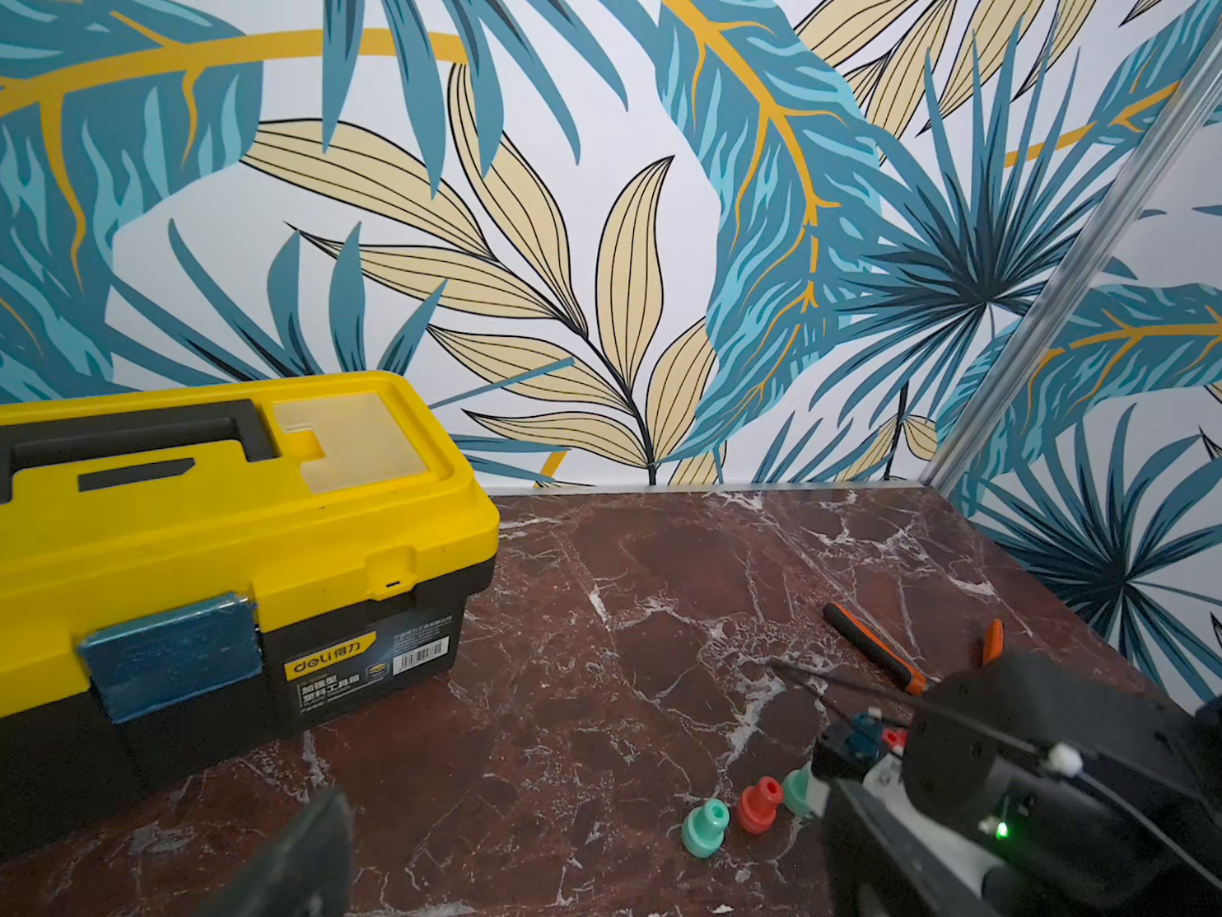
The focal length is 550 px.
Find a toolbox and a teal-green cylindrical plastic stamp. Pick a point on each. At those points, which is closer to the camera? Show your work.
Toolbox: at (103, 588), depth ≈ 24.2 cm
Teal-green cylindrical plastic stamp: at (706, 821), depth ≈ 36.9 cm
Comparison: 24.2 < 36.9
Answer: toolbox
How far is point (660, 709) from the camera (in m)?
0.466
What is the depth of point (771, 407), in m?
0.744
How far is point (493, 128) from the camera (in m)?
0.460
